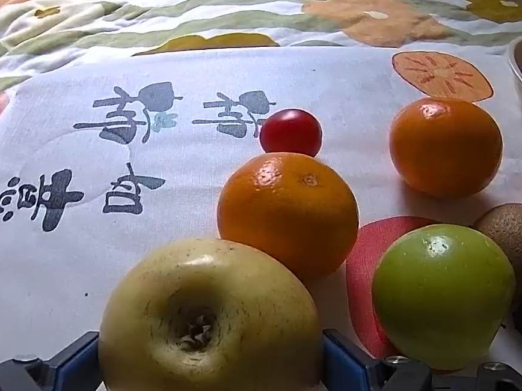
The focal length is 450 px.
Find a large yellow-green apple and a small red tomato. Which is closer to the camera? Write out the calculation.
Large yellow-green apple: at (211, 342), depth ≈ 11.1 cm
Small red tomato: at (291, 128), depth ≈ 22.6 cm
Compare the depths: 11.1 < 22.6
Answer: large yellow-green apple
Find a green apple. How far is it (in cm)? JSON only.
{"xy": [445, 280], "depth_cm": 13.3}
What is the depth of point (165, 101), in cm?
28.8
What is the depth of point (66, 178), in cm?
24.6
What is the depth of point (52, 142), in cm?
27.0
